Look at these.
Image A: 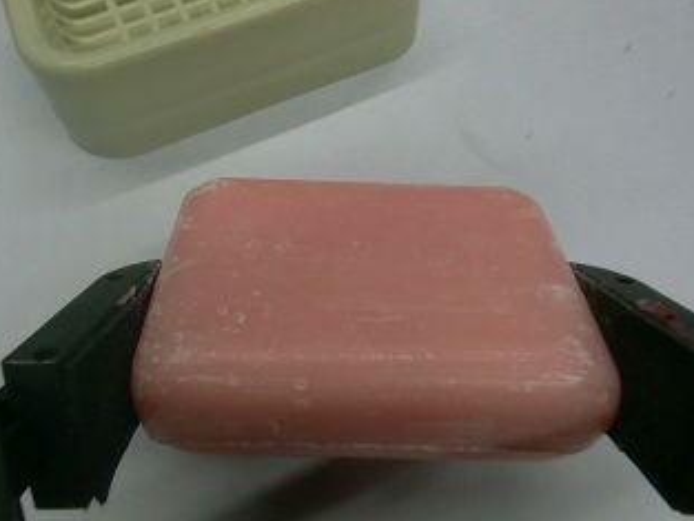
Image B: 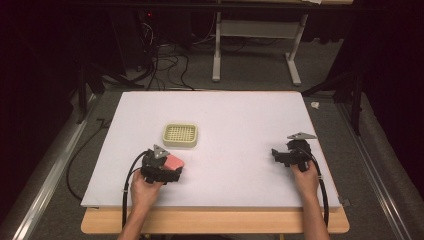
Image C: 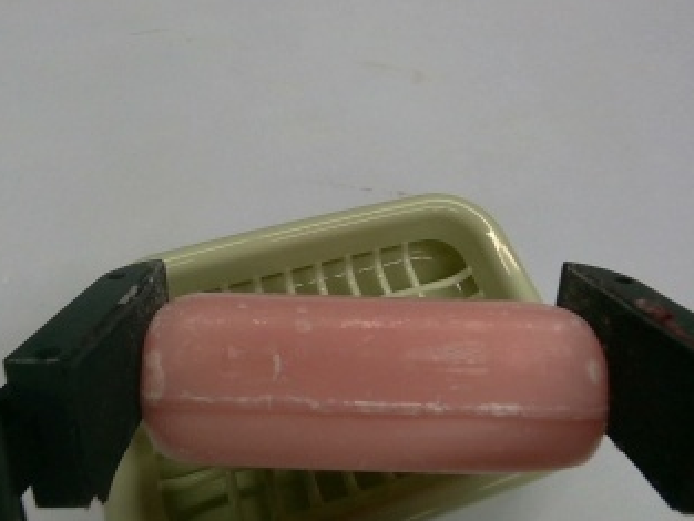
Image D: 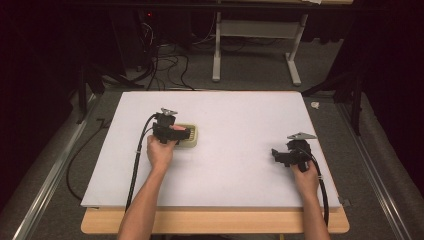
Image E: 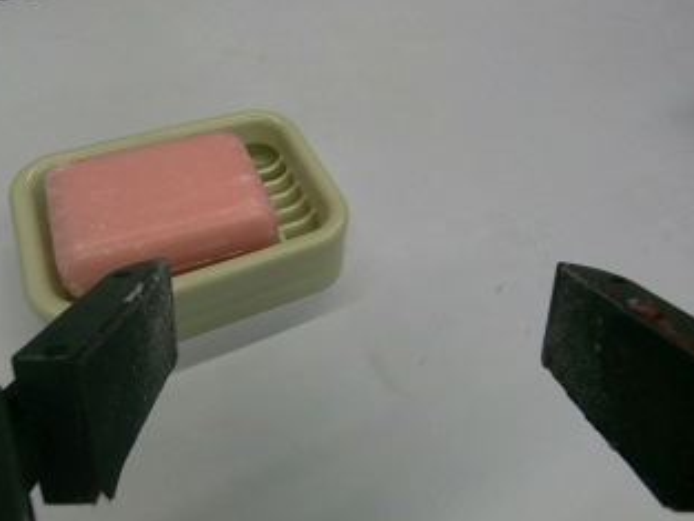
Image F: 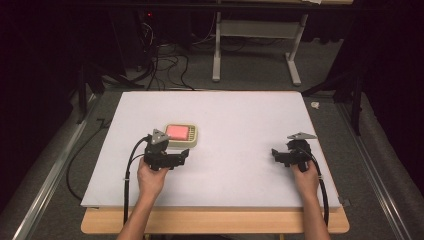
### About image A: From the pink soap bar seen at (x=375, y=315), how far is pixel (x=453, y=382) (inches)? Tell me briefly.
Roughly 0.6 inches in a straight line.

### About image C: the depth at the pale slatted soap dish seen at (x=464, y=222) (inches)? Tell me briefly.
Estimated at 6.0 inches.

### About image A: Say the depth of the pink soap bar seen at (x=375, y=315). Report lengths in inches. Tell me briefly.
Around 2.9 inches.

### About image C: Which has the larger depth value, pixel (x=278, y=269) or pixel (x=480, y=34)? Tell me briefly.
Pixel (x=480, y=34), by depth.

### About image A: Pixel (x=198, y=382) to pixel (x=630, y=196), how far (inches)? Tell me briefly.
Roughly 5.3 inches.

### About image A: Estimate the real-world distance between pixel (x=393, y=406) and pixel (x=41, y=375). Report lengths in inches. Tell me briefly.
1.9 inches

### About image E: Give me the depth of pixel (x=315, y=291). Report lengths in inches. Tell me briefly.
8.1 inches.

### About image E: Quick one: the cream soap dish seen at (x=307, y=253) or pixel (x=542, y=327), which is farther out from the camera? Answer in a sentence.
Pixel (x=542, y=327) is the more distant one.

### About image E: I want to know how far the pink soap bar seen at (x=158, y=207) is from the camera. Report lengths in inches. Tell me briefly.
Around 6.5 inches.

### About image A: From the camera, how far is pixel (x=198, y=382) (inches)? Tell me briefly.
Maybe 2.6 inches.

